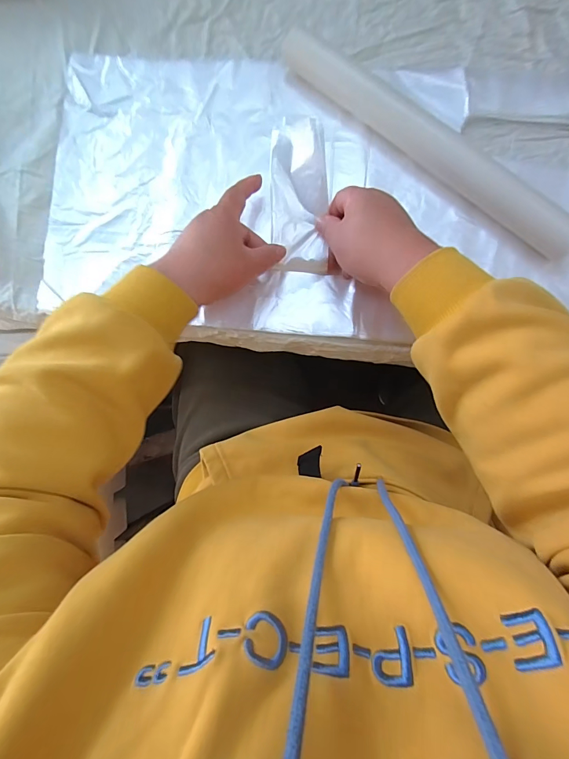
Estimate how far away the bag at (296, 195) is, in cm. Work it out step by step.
Edge pixels: (299, 117), (301, 273)
Real size ≈ 15.5 cm
Size in pixels = √((301 − 299)² + (273 − 117)²) = 156 px
Focal length ≈ 370 px
Depth = focal length × real size / size in pixels = 370 × 15.5 / 156 = 36.8 cm
